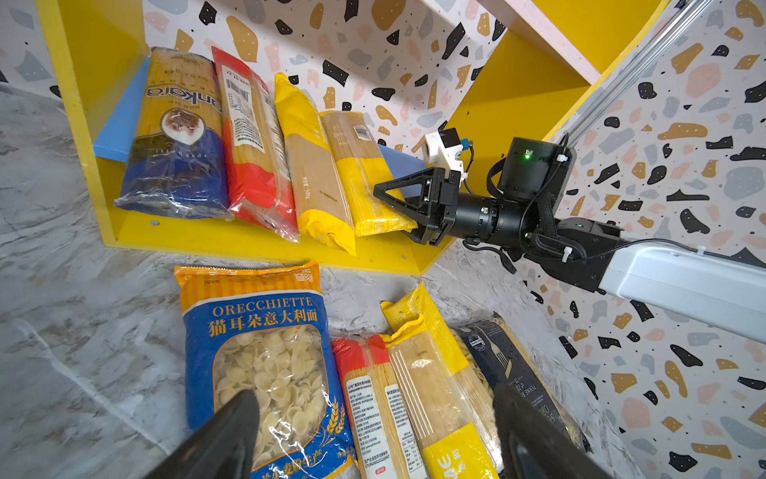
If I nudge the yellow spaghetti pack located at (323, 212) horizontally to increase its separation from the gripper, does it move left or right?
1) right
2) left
2

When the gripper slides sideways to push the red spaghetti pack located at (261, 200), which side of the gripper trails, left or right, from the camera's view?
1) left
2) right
2

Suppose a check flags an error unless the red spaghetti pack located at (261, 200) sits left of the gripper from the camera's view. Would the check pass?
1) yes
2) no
1

